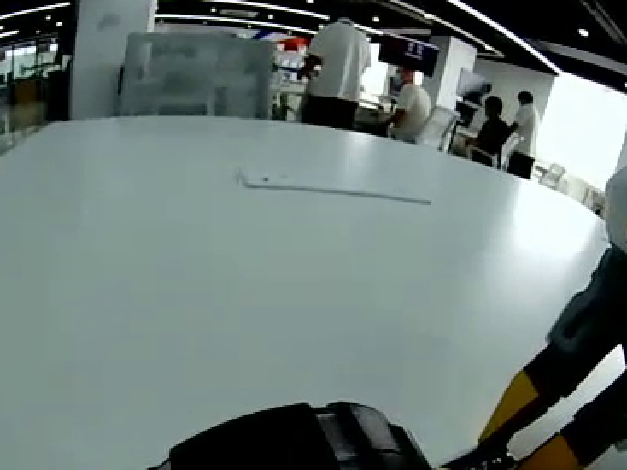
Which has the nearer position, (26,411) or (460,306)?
(26,411)

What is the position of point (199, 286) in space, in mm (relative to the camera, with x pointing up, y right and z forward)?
(-36, -84, 255)

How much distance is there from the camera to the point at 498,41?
529.4cm

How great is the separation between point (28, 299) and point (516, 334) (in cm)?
39.6

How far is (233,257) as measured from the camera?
300mm

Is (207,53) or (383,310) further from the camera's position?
(207,53)

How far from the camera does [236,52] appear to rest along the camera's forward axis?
117.9 cm

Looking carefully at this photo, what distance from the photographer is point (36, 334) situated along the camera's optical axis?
177 mm

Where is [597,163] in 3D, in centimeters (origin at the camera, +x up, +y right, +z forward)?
(143.0, 461.6, 454.1)

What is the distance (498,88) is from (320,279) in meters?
7.378

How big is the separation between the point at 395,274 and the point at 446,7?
6.427 metres

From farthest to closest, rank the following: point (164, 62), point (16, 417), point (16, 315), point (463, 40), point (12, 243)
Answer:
1. point (463, 40)
2. point (164, 62)
3. point (12, 243)
4. point (16, 315)
5. point (16, 417)

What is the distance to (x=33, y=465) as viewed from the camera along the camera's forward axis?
103 mm

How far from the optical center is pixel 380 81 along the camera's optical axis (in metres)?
5.588

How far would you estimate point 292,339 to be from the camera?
22.1cm

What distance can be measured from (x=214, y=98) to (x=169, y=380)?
3.916 feet

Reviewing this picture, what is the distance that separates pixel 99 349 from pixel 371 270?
0.751 feet

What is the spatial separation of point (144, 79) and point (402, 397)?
129.3 centimetres

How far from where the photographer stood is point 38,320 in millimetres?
187

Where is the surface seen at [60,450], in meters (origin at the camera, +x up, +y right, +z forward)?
(-0.095, -0.120, 0.116)

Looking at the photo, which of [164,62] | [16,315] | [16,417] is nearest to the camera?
[16,417]

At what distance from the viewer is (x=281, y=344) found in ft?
0.708

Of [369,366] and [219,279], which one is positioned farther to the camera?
[219,279]
